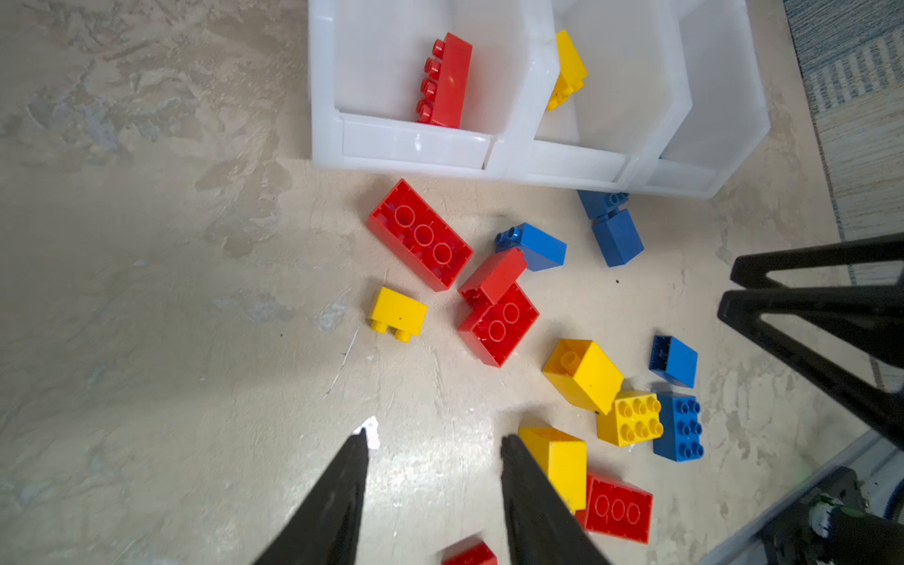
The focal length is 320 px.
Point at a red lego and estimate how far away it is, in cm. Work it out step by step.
Pixel: (444, 85)
Endpoints: (427, 76), (466, 83)
Apparent span = sqrt((466 - 427)^2 + (83 - 76)^2) = 40 px
Real span ≈ 2.6 cm
Depth = focal length * real span / apparent span = 320 * 2.6 / 40 = 20.8 cm
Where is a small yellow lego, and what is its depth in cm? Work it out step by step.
Pixel: (400, 312)
Endpoints: (373, 306), (422, 325)
Apparent span = sqrt((422 - 373)^2 + (325 - 306)^2) = 53 px
Real span ≈ 3.2 cm
Depth = focal length * real span / apparent span = 320 * 3.2 / 53 = 19.3 cm
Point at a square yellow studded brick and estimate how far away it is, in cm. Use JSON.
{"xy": [579, 369], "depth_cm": 21.6}
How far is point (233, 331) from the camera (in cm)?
17.2
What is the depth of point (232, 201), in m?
0.180
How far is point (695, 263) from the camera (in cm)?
33.1
